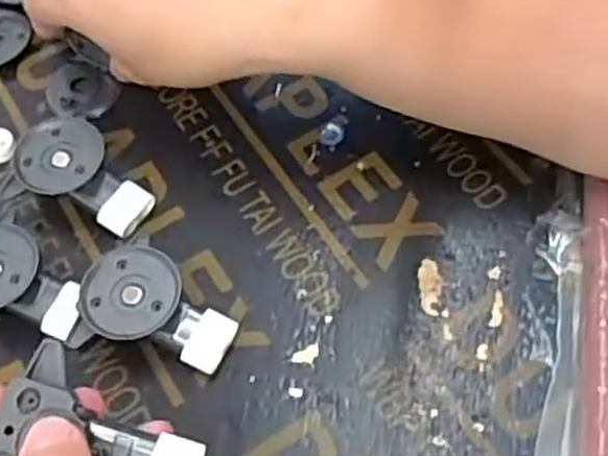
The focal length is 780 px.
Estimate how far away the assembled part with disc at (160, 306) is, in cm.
34.7
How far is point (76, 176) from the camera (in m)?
0.37
